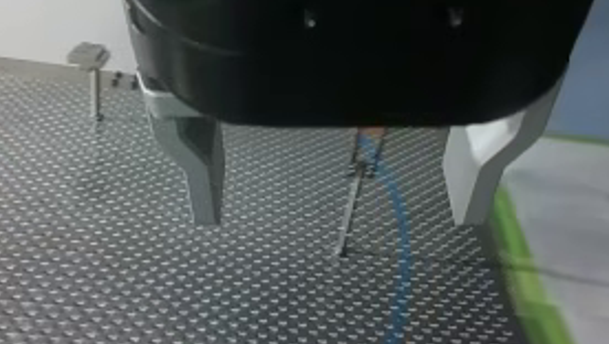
Of the two, the spot at <535, 320> and the spot at <16, 327>, the farther is the spot at <535, 320>.
From where the picture was taken, the spot at <429, 192> is about 92.3 cm away.
Seen from the camera, the spot at <221, 281> lies at a depth of 70.6 cm.
The distance between the lens and the spot at <129, 340> is 61.7 cm.
The distance from the spot at <539, 256> to the spot at <129, 340> is 51.1 cm.
Relative to the camera, the spot at <539, 256> sits at a depth of 84.3 cm.
The camera is separated from the spot at <84, 1> by 147.0 cm.
The distance separating the spot at <535, 320> and the spot at <429, 192> is roughly 24.3 cm.
